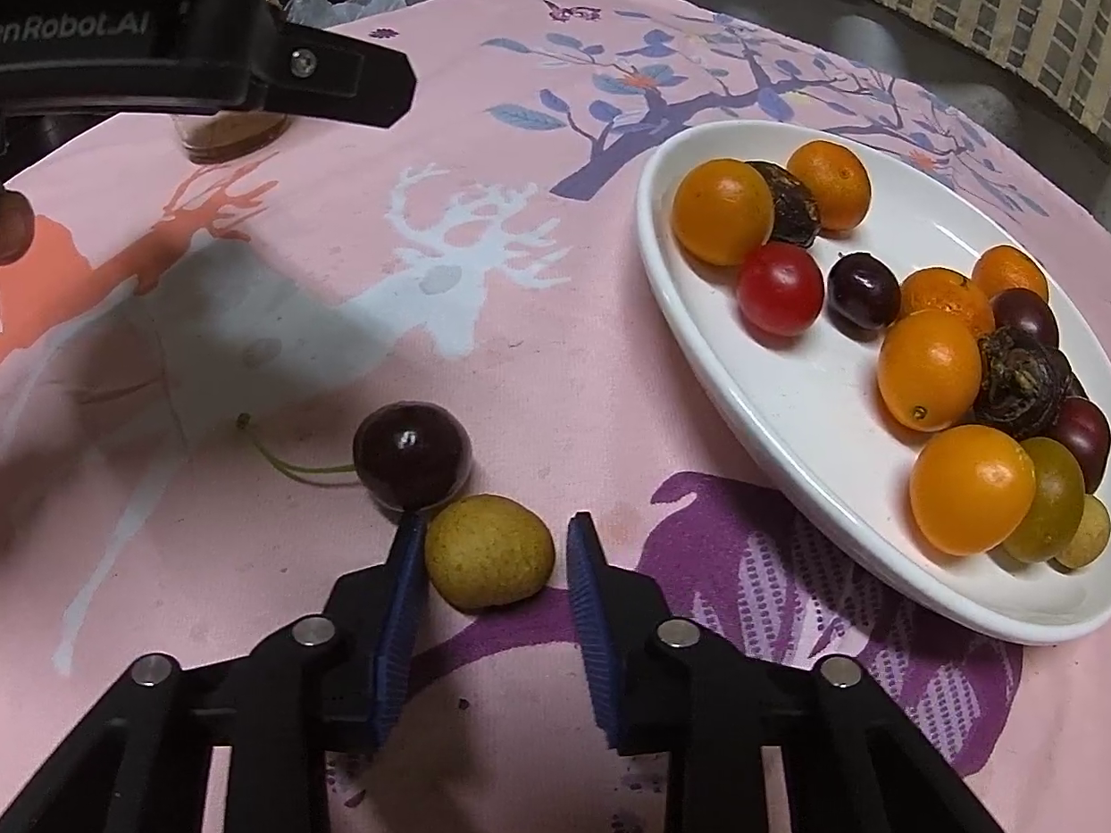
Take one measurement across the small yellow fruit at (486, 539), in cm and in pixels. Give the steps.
True size ≈ 2.6 cm
Edge pixels: (476, 494), (502, 608)
Size in pixels = √((502 - 476)² + (608 - 494)²) = 117 px
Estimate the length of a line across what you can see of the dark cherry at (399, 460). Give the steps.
True size ≈ 2.8 cm
Edge pixels: (357, 476), (468, 436)
Size in pixels = √((468 - 357)² + (476 - 436)²) = 118 px
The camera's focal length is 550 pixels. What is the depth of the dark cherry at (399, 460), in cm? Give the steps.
Depth = focal length × true size / size in pixels = 550 × 2.8 / 118 = 13.1 cm
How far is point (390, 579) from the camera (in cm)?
9.6
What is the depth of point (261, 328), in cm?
17.4
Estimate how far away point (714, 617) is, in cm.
11.8
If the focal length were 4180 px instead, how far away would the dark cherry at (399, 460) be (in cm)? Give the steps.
Depth = focal length × true size / size in pixels = 4180 × 2.8 / 118 = 99.2 cm
